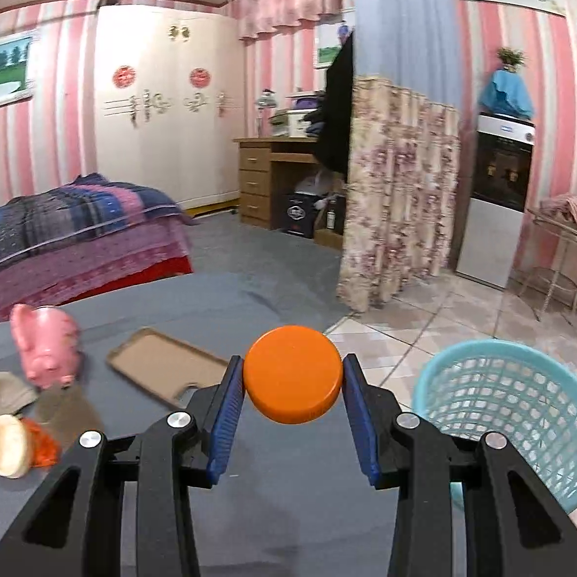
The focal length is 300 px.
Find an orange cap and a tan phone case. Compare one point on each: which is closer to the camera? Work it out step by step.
Orange cap: pixel (291, 373), depth ~ 10.5 cm
Tan phone case: pixel (167, 365), depth ~ 29.7 cm
Compare the depths: 10.5 < 29.7
Closer to the camera: orange cap
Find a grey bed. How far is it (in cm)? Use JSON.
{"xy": [96, 509], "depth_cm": 4.1}
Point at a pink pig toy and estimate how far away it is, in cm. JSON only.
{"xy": [44, 343], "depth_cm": 22.6}
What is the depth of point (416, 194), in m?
1.188
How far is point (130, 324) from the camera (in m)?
0.356
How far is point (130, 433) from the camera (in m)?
0.217
